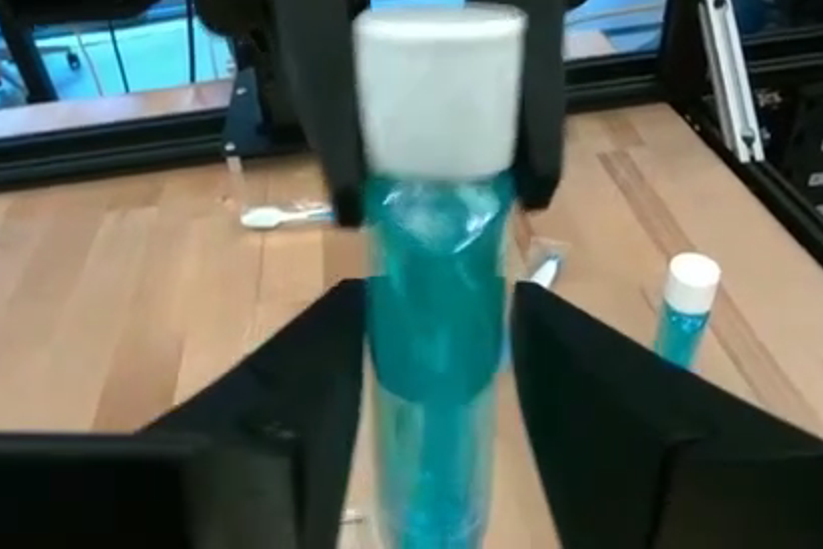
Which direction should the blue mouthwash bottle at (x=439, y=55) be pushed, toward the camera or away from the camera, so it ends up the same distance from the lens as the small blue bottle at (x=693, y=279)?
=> Away from the camera
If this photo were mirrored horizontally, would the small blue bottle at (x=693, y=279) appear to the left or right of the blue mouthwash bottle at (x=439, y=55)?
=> Left
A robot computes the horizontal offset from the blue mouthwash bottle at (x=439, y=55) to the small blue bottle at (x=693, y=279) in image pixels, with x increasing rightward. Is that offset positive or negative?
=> Positive
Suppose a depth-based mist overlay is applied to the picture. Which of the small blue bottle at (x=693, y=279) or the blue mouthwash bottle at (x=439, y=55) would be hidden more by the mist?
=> The small blue bottle
